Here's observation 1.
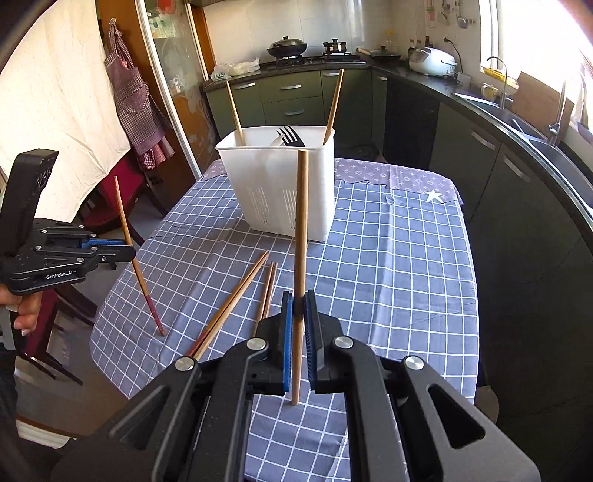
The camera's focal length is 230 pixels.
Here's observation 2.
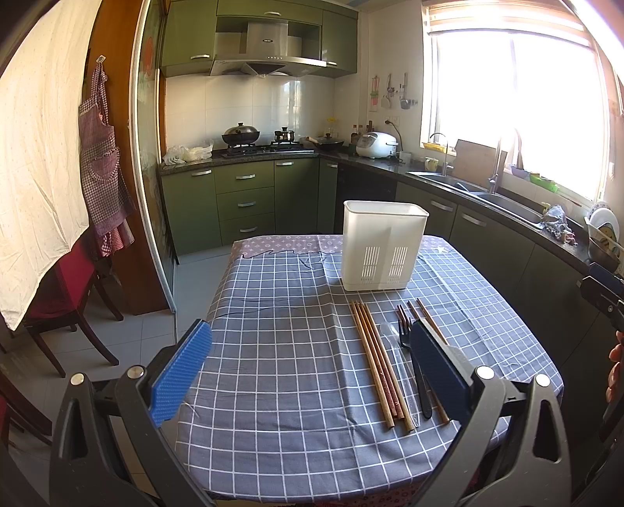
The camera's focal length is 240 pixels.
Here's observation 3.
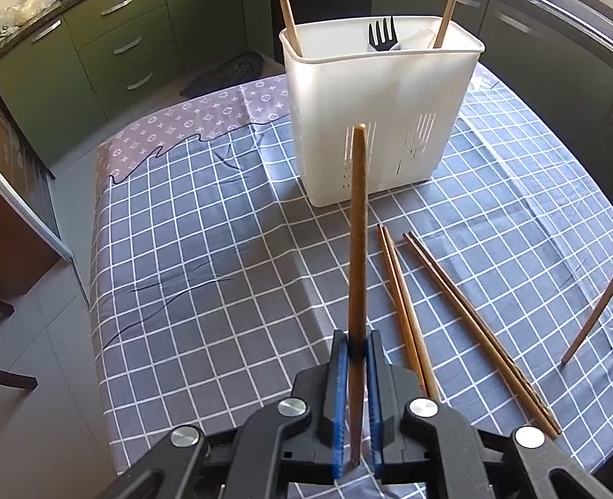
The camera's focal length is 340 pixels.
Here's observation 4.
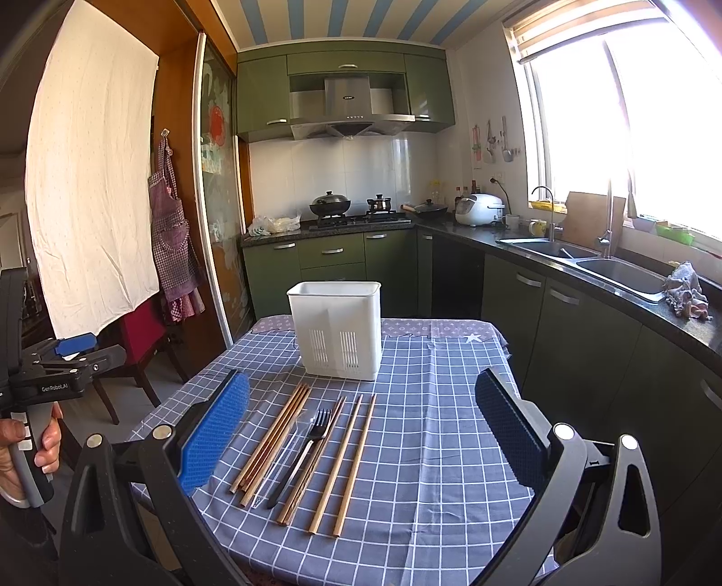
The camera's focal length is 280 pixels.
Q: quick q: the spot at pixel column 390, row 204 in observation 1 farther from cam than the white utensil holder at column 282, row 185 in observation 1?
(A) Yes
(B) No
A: (A)
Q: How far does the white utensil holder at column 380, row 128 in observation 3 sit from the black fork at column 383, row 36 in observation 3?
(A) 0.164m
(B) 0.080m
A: (B)
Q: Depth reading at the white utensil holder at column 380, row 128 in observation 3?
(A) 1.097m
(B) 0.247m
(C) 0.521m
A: (B)
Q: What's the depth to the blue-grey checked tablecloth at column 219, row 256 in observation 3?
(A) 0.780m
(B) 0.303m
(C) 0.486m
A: (B)
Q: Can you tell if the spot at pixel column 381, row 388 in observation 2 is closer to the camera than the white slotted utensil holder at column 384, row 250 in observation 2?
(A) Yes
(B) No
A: (A)
